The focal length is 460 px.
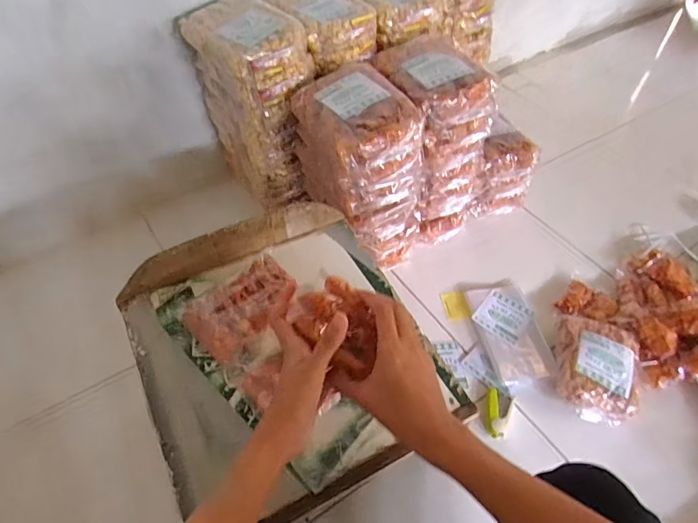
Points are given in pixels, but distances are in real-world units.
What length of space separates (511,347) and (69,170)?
0.972 metres

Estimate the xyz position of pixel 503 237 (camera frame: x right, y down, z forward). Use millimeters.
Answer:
(368, -57, 1094)

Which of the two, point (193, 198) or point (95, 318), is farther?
point (193, 198)

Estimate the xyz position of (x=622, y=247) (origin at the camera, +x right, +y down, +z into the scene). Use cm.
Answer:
(66.1, -3.3, 111.0)

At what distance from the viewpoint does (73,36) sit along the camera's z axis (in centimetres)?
84.3

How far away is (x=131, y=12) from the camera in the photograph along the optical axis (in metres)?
0.864

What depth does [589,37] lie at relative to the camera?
1.765m

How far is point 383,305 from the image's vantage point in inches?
15.92

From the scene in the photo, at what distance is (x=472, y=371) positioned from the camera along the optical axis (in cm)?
85.1

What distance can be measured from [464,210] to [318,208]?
40.4cm

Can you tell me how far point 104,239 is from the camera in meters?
1.065

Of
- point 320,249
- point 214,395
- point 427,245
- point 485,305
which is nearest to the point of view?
point 214,395

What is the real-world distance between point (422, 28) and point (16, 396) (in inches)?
40.95

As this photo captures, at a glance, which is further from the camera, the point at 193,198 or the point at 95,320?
the point at 193,198

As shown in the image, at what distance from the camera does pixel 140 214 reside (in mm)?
1080

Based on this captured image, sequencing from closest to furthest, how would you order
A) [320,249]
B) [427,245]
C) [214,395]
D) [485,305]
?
[214,395], [320,249], [485,305], [427,245]

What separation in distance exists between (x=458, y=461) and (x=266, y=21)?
773 millimetres

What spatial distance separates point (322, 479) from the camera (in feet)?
1.892

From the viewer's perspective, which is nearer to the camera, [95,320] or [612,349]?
[612,349]

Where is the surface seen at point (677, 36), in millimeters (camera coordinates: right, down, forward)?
(1431, -980, 2006)

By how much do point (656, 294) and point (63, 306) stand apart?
4.084 ft

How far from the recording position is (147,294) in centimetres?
71.3

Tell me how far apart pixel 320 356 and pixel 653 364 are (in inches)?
29.62
